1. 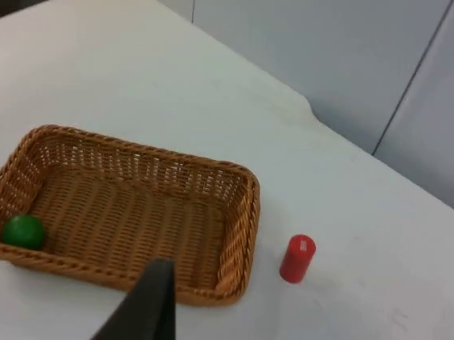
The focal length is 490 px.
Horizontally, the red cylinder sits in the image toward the right.
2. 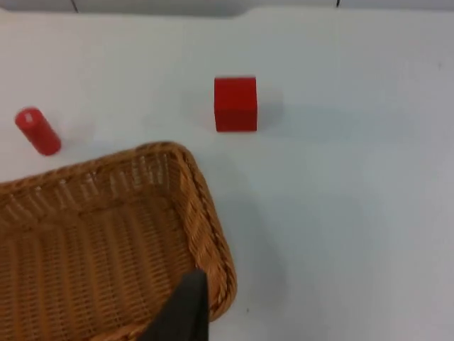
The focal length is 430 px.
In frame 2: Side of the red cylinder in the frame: left.
